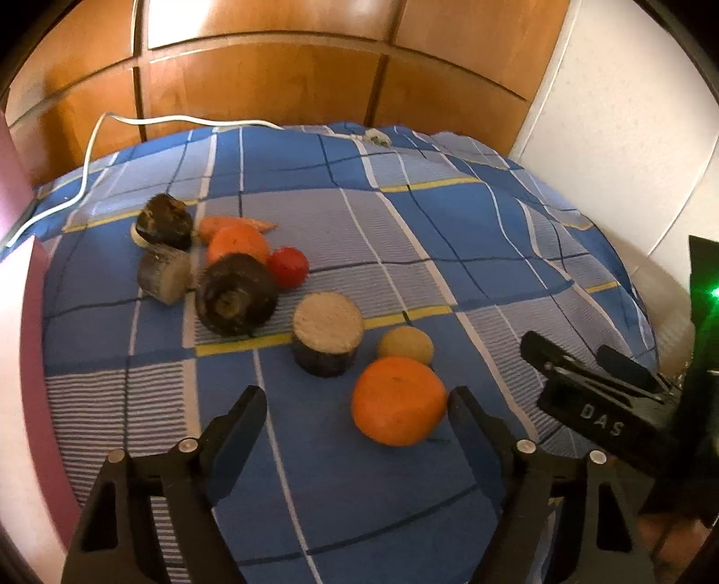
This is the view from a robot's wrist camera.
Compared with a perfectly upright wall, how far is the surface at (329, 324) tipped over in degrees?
85

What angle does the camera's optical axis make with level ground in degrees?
47

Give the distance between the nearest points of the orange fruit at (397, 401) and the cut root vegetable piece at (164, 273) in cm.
11.2

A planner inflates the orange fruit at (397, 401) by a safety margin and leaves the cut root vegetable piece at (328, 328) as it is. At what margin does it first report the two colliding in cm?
1.1

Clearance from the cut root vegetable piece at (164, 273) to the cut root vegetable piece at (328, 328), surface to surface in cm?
7.3

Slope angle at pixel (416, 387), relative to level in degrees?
7

